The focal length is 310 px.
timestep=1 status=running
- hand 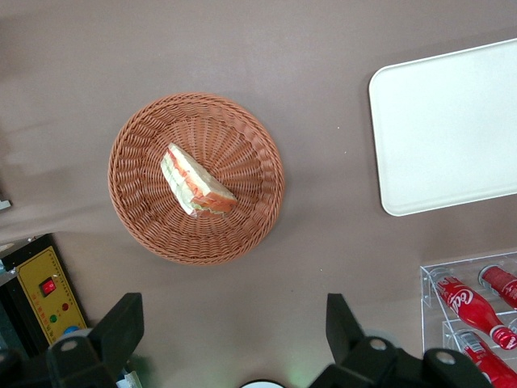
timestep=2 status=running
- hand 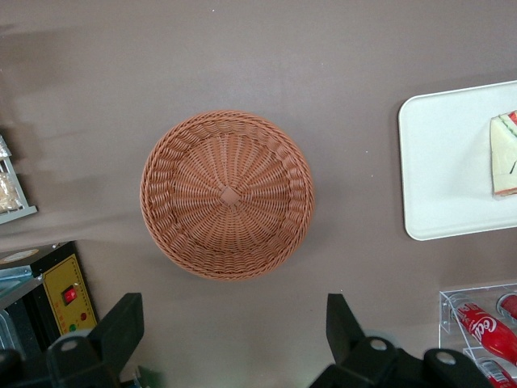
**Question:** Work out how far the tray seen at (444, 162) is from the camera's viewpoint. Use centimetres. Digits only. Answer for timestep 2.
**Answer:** 56.9

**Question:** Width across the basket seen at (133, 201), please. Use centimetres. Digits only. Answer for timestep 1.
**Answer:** 29.2

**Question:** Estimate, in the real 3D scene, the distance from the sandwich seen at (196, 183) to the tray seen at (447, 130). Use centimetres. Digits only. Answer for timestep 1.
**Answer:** 44.3

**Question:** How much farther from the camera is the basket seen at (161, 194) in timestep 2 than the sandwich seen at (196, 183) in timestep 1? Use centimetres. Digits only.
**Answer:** 9.0

